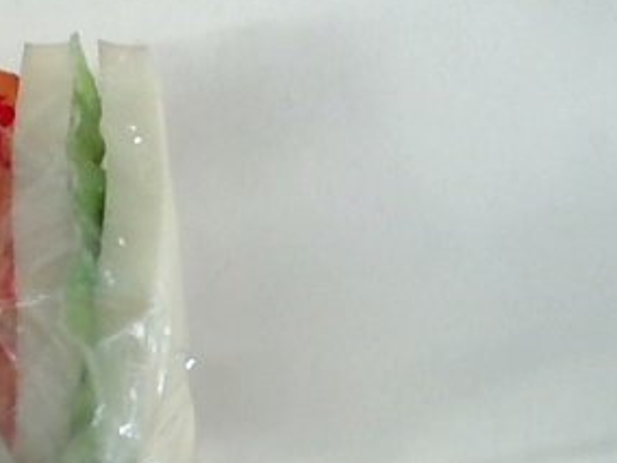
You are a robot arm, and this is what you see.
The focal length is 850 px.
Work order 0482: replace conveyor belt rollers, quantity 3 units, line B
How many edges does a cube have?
A cube has 12 edges.
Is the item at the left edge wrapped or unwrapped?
Wrapped in clear plastic
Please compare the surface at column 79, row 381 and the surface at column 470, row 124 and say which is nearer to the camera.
It's the surface at column 79, row 381.
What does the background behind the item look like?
Plain and whitish
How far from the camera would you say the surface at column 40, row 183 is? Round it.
That's 14 cm.
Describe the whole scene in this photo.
Part of what looks like a sandwich in clear, shiny plastic is seen at the left, with pale slices, a green layer and a red-orange layer. The rest of the view is an empty, whitish background with soft shadows.
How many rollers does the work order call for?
The work order calls for 3 units.
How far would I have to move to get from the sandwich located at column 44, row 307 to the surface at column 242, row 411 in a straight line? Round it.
17 cm or so.
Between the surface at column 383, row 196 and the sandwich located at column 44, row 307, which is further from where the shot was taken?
The more distant is the surface at column 383, row 196.
